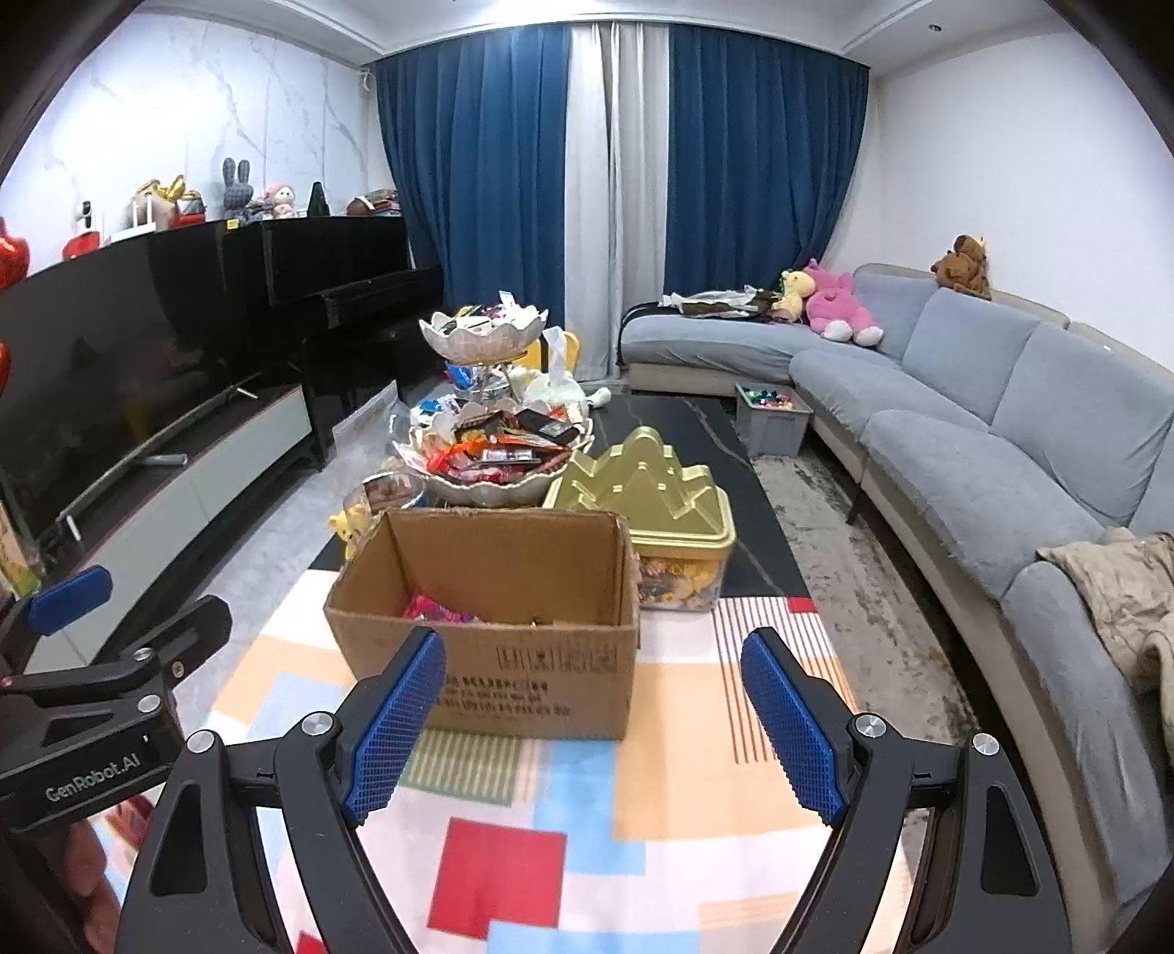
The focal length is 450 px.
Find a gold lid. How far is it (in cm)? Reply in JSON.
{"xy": [674, 508], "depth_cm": 45.7}
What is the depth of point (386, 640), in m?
0.294
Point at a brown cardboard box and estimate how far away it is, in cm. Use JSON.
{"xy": [548, 671], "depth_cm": 30.4}
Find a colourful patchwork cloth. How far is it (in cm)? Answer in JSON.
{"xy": [670, 839], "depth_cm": 28.3}
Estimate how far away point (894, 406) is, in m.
1.126
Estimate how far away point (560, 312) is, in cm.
247.1
